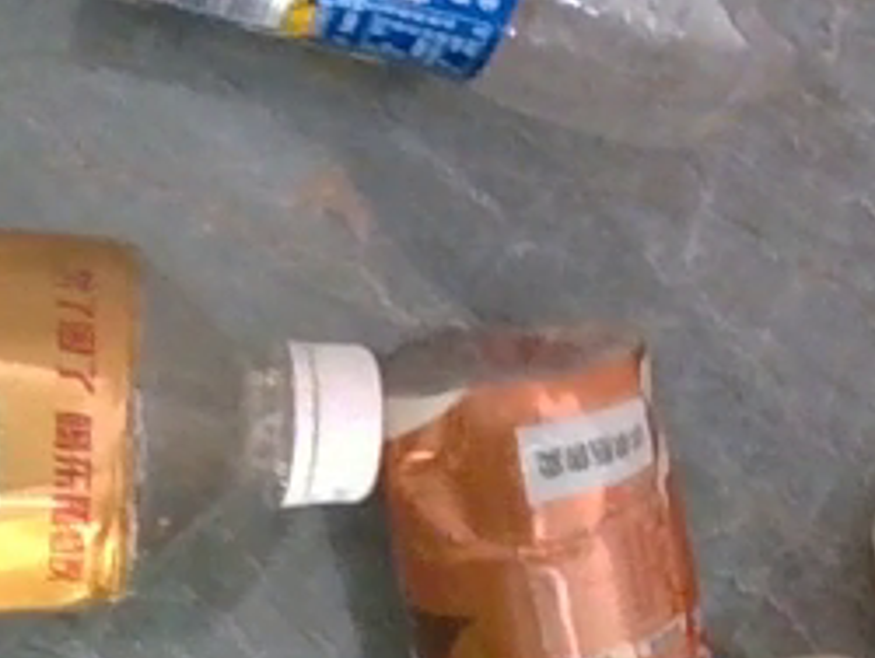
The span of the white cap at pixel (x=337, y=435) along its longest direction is 0.029 meters.
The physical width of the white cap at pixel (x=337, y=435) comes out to 0.016 meters.
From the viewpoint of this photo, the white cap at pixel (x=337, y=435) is 0.246 meters away.
